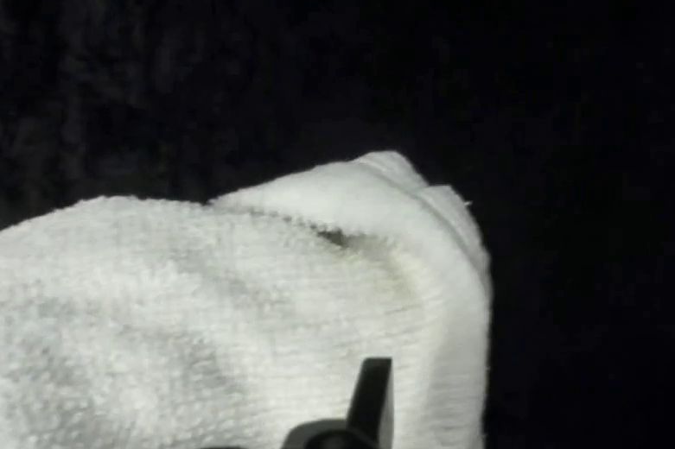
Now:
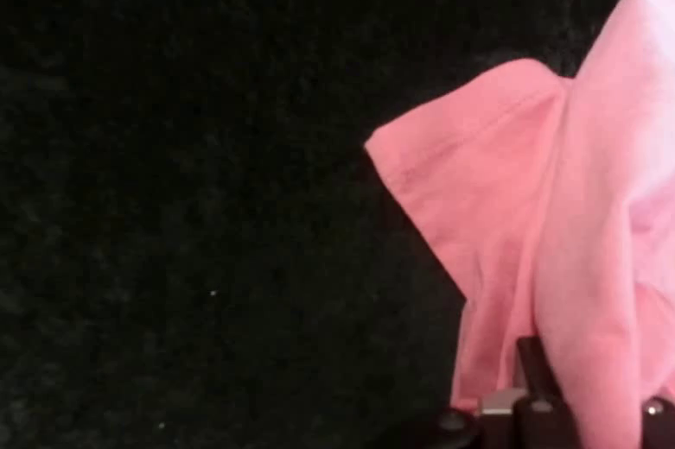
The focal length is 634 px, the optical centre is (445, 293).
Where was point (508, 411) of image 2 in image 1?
on the gripper
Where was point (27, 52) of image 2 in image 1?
[545, 145]
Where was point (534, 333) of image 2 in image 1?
moved
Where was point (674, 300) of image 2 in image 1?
out of view
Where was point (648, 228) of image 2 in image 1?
out of view
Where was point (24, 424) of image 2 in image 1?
out of view
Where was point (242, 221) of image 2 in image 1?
out of view
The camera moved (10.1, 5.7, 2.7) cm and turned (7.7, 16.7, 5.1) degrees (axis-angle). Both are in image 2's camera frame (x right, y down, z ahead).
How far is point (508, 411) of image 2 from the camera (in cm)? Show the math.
Same point in image 1: it moves with the camera, so can't triangulate
Depth by eye ≈ 13.2 cm
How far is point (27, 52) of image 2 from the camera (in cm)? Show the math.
Same point in image 1: (545, 145)
Lens distortion: small
Corrected for the turn = (545, 145) rotated by (-7.7, -16.7, -5.1) degrees = (349, 233)
Disparity in x = 349 - 27 = 322 px
Pixels from centre = 349 - 445 = -96 px
Depth = (focal length · move right - pixels from centre · move ahead) / disparity = (634 · 10.1 - (-96) · 2.7) / 322 = (6403.4 - (-259.2)) / 322 = 6662.6 / 322 = 20.7 cm
